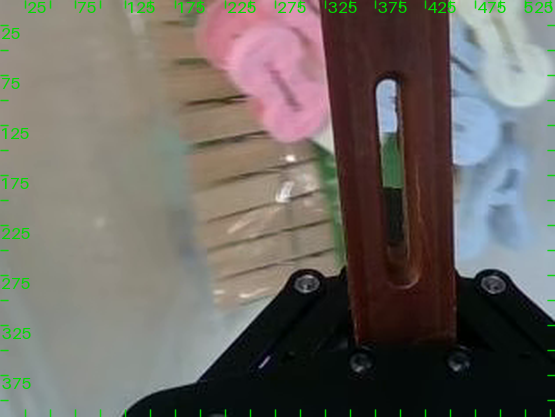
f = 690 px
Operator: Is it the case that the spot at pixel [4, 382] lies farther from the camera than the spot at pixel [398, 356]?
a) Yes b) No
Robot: a
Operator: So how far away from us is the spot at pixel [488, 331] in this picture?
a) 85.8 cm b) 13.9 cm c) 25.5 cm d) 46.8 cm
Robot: b
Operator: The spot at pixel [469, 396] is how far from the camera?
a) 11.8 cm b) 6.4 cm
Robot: a
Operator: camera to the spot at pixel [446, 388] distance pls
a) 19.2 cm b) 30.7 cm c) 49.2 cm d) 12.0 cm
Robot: d
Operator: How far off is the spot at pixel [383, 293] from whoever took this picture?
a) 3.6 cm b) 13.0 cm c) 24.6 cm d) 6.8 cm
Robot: b
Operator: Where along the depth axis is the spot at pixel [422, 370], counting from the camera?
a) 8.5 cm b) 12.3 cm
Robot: b
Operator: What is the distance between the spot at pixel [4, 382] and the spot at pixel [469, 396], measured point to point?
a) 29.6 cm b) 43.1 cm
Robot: b
